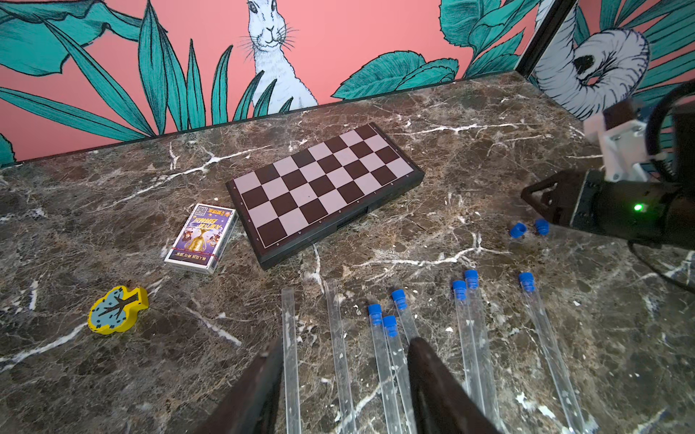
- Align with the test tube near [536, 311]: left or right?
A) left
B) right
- B
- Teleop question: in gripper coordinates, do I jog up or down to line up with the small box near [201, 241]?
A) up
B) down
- B
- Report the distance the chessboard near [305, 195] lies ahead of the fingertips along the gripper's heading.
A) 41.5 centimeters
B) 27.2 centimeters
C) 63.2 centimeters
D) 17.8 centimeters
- B
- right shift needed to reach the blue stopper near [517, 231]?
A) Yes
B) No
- A
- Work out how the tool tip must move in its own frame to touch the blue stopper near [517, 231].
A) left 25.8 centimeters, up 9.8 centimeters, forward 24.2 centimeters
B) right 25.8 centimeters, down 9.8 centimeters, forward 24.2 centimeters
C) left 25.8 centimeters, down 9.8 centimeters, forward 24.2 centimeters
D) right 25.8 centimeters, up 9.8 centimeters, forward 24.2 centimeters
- B
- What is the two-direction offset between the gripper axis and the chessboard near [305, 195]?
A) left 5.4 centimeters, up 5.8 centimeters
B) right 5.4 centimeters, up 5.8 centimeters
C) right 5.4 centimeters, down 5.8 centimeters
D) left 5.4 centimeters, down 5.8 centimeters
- D
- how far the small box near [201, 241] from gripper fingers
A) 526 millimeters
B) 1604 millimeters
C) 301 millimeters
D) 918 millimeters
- C
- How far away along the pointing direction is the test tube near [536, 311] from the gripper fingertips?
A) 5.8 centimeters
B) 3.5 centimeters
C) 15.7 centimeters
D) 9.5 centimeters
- C
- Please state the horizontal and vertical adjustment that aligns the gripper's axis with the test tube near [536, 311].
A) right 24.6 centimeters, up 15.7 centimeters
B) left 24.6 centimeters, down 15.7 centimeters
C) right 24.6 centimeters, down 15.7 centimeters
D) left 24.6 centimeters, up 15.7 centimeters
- C
